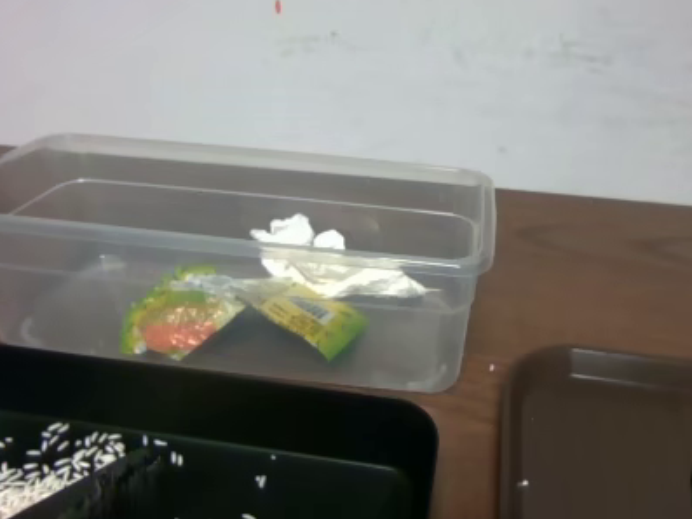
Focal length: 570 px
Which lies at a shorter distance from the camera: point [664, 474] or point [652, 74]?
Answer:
Point [664, 474]
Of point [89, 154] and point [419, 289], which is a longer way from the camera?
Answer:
Point [89, 154]
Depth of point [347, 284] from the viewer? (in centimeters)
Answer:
About 30.0 cm
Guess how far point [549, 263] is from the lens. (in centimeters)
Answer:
About 46.4 cm
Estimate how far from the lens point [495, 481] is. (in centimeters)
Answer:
About 28.0 cm
